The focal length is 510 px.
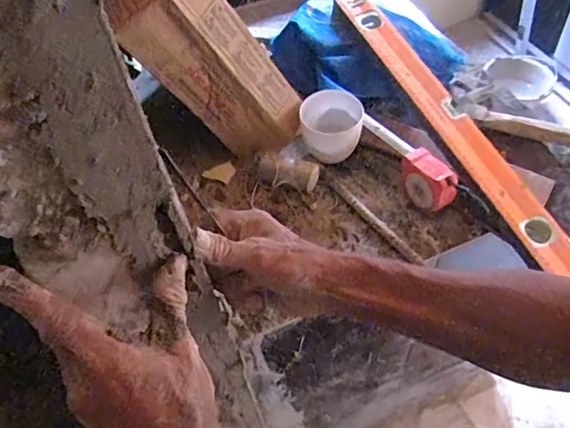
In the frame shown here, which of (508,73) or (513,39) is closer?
(508,73)

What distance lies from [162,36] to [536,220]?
53.9 cm

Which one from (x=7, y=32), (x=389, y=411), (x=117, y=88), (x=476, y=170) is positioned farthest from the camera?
(x=389, y=411)

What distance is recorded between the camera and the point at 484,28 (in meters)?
2.108

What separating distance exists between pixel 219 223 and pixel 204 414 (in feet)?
0.549

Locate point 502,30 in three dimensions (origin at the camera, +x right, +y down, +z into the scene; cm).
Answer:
(92.2, -78.0, 214.7)

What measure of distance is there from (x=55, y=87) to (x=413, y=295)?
0.983ft

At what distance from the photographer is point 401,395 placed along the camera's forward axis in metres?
1.249

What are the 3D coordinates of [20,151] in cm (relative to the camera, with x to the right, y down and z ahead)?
(-12.2, -2.9, 23.4)

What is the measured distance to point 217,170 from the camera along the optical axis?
0.804m

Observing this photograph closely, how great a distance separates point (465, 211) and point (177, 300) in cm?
52.4

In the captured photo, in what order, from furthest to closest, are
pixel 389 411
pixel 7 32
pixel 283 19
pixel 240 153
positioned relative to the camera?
pixel 389 411, pixel 283 19, pixel 240 153, pixel 7 32

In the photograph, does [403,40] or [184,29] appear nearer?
[184,29]

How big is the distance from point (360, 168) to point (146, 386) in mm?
597

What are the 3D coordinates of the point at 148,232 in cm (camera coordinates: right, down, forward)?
(-8.4, 1.1, 31.4)

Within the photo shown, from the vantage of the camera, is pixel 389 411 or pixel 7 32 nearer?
pixel 7 32

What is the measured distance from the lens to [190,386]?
0.296m

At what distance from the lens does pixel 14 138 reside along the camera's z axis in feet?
0.750

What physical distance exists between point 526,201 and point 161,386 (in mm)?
576

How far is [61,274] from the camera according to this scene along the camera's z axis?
1.021 ft

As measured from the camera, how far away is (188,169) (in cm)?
80.0

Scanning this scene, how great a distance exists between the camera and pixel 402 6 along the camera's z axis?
1.119 metres

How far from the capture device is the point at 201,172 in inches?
31.63
